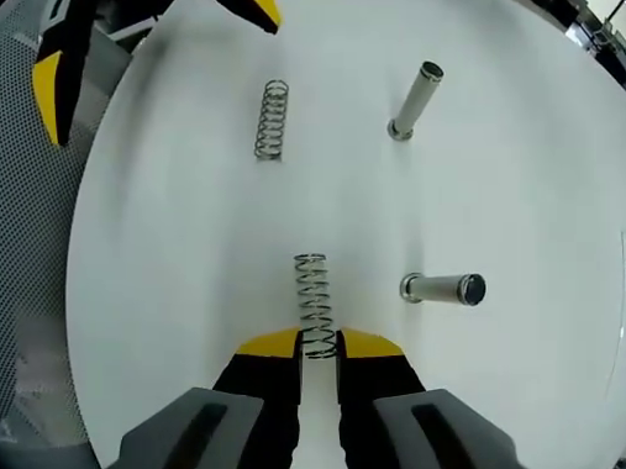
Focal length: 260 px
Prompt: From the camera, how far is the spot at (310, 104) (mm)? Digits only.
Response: 153

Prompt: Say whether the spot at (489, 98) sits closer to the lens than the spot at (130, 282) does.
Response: No

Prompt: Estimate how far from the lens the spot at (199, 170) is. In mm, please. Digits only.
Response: 143

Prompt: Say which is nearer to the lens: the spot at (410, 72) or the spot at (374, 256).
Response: spot at (374, 256)

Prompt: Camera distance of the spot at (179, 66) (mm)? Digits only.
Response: 160

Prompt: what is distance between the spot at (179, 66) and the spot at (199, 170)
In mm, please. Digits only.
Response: 108

